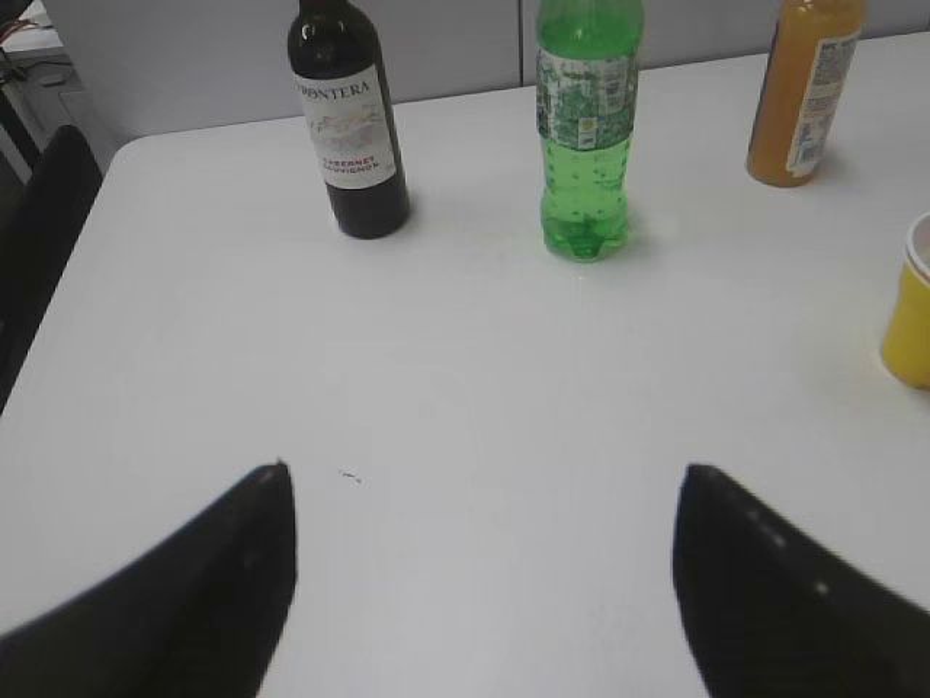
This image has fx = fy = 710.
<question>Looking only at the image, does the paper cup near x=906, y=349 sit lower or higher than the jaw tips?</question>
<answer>Higher.</answer>
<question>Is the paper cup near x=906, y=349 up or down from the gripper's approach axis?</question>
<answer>down</answer>
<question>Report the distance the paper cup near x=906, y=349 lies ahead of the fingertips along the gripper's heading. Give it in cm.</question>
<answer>28.6</answer>
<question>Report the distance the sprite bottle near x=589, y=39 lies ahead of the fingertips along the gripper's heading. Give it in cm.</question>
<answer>33.7</answer>
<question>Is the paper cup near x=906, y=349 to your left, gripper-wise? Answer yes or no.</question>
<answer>No.</answer>
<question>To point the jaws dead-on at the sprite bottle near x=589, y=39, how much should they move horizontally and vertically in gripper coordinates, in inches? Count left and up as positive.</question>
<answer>(-2.5, 3.3)</answer>
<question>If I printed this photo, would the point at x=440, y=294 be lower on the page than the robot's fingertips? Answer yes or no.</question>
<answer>No.</answer>
